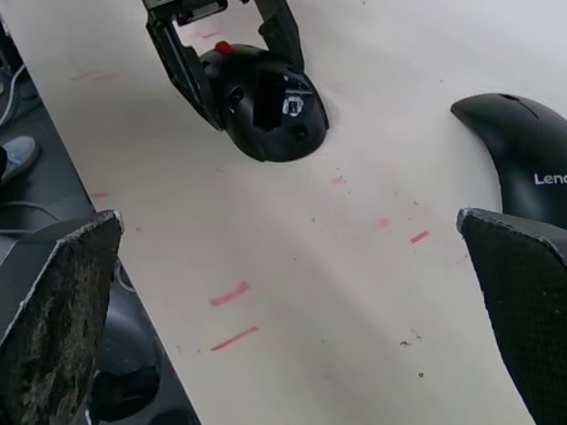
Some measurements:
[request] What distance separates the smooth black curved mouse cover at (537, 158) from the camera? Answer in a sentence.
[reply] Looking through the camera, the smooth black curved mouse cover at (537, 158) is about 257 mm away.
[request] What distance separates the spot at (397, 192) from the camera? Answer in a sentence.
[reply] Looking through the camera, the spot at (397, 192) is about 272 mm away.
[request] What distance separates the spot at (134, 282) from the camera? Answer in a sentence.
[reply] Looking through the camera, the spot at (134, 282) is about 232 mm away.
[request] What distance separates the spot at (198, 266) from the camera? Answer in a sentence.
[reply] Looking through the camera, the spot at (198, 266) is about 238 mm away.
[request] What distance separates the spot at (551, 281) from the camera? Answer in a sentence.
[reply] Looking through the camera, the spot at (551, 281) is about 77 mm away.
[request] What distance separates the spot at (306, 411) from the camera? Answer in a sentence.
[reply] Looking through the camera, the spot at (306, 411) is about 197 mm away.
